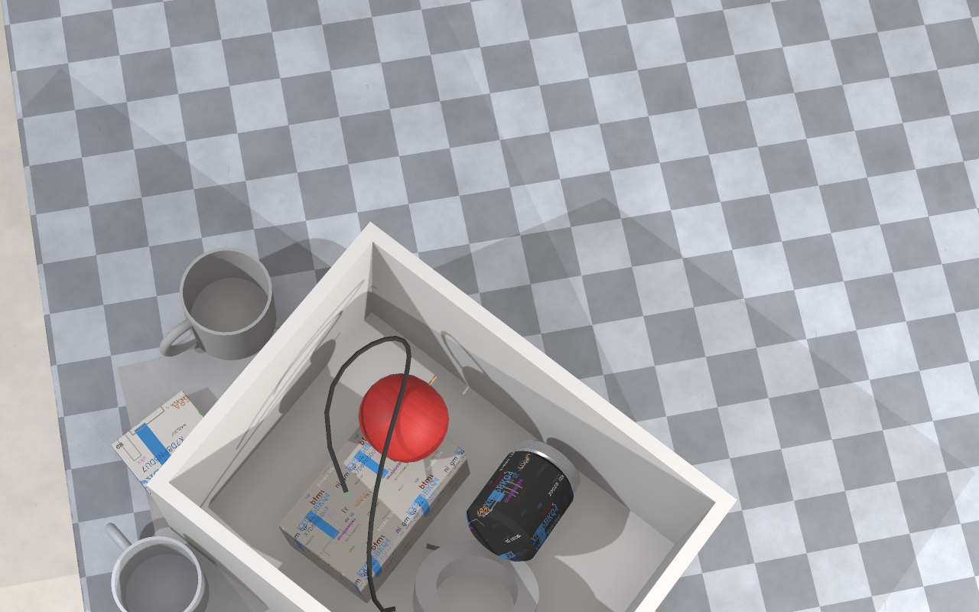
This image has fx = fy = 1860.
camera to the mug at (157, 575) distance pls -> 1.75 m
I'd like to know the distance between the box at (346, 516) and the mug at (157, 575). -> 0.20 m
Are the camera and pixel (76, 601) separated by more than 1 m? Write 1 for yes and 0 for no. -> 1
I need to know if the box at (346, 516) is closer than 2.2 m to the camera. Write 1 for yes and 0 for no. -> 1
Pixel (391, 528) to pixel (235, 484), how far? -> 0.18 m
